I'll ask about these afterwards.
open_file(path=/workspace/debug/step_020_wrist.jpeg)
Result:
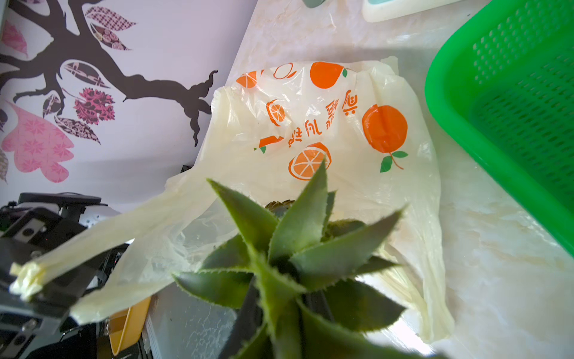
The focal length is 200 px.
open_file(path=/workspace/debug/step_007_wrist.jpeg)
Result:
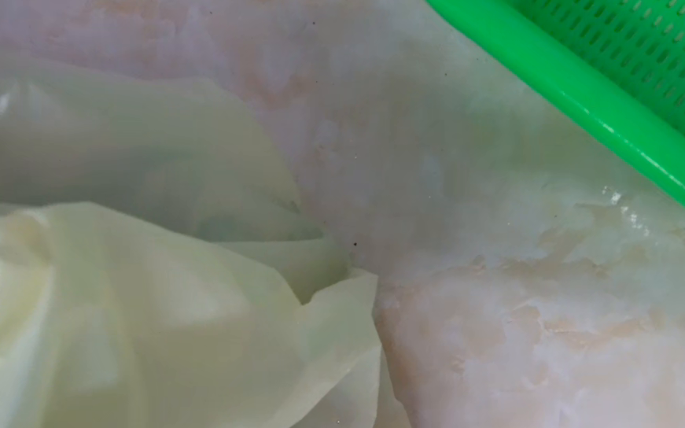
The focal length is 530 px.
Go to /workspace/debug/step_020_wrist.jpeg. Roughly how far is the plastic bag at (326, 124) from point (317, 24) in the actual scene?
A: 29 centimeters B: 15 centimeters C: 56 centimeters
A: 29 centimeters
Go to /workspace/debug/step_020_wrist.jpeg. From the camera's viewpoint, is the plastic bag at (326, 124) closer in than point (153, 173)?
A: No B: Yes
B: Yes
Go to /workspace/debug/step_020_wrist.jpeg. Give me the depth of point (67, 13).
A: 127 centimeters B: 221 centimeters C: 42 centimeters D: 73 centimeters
C: 42 centimeters
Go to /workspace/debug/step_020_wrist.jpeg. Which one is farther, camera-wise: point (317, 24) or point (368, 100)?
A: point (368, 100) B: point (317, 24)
B: point (317, 24)
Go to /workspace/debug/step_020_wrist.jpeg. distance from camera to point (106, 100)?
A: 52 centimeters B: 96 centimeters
A: 52 centimeters
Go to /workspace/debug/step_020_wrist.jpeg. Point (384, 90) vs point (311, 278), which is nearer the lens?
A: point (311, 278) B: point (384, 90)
A: point (311, 278)
